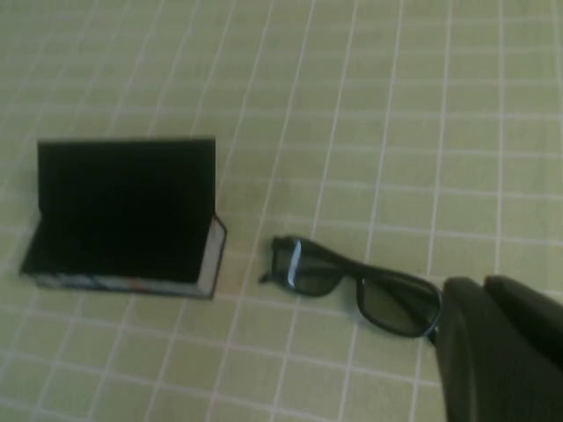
Report the point-to-point distance between the case at pixel (124, 215) and the surface at (164, 385). Measure in cm. Round it. Format: JSON
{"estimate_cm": 14}
depth from camera for the surface at (39, 105)
Measure in cm. Round it. Format: JSON
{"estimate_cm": 65}
Depth to the case at pixel (124, 215), please. Measure in cm. Round it. Format: JSON
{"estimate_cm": 45}
Looking at this photo, would you say the surface at (136, 277) is nearer to the camera than the surface at (44, 45)? Format: JSON
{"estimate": true}
Seen from the camera, which is farther off, the surface at (164, 385) or the surface at (311, 50)? Format: JSON
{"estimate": "surface at (311, 50)"}
How far does the surface at (445, 71) lie from the point of view of this shot? Measure in cm. Round it. Format: JSON
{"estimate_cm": 52}
